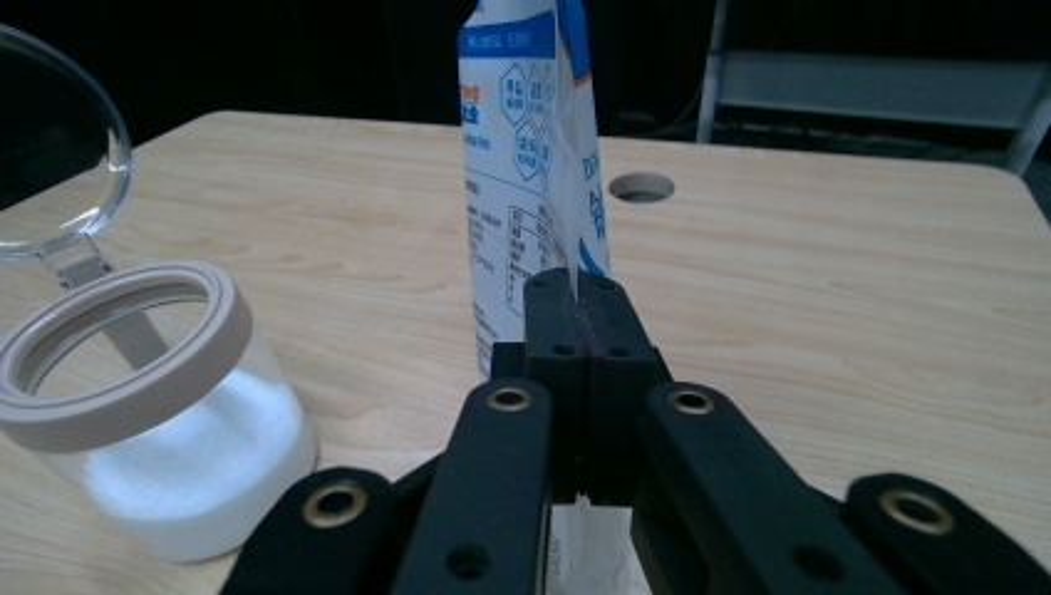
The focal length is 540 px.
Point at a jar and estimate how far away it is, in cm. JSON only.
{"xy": [184, 442], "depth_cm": 18.3}
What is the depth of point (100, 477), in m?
0.17
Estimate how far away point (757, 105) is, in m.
1.49
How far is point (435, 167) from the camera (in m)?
0.47
